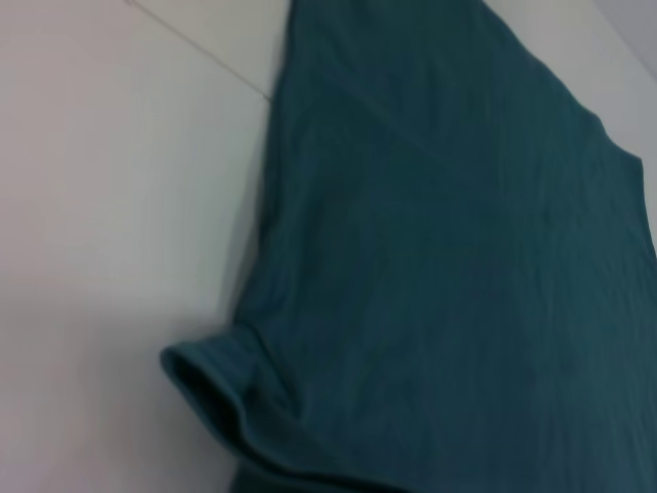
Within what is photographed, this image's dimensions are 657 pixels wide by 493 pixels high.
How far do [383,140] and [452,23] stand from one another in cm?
19.4

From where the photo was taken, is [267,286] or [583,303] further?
[583,303]

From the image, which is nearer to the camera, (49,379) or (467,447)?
(49,379)

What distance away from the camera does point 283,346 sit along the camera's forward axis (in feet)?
0.90

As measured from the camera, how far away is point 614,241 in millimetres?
616

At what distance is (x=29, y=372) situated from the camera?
20.4cm

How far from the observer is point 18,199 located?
0.22 m

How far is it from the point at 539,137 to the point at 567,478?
0.31 metres

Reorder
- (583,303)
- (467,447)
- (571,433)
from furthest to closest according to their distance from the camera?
(583,303) → (571,433) → (467,447)

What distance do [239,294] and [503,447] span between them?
194mm

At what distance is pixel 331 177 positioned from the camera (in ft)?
1.14

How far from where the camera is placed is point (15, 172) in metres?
0.23

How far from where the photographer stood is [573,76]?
2.386ft

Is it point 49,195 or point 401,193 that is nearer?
point 49,195

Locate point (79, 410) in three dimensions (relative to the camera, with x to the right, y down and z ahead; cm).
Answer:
(-8.1, 5.3, 21.1)

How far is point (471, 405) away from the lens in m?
0.36

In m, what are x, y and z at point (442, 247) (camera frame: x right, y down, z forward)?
(0.078, -0.002, 0.402)

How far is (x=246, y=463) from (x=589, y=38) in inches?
31.56

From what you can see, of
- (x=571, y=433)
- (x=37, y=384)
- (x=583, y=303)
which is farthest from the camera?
(x=583, y=303)

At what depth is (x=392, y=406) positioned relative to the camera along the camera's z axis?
313mm

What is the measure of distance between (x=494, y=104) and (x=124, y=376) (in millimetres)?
417

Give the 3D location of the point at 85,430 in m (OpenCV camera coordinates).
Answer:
(-0.078, 0.060, 0.209)

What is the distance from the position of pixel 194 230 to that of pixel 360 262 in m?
0.10
